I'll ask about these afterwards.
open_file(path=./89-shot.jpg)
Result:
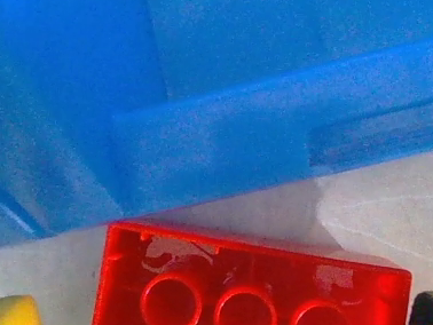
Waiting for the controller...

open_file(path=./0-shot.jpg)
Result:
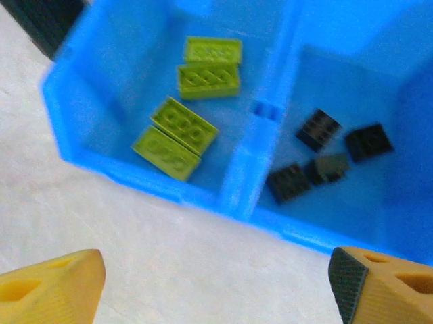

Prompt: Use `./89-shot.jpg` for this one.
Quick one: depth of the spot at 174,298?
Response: 0.100m

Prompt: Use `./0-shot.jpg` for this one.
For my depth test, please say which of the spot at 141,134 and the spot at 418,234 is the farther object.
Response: The spot at 141,134

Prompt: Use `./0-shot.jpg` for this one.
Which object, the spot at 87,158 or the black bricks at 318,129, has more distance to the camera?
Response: The black bricks at 318,129

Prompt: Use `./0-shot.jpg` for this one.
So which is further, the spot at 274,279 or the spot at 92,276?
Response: The spot at 274,279

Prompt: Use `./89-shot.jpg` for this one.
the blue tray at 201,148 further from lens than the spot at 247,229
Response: No

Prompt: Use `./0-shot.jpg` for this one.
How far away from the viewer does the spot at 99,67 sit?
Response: 0.221m

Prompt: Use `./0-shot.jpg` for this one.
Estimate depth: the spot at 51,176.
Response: 0.277m

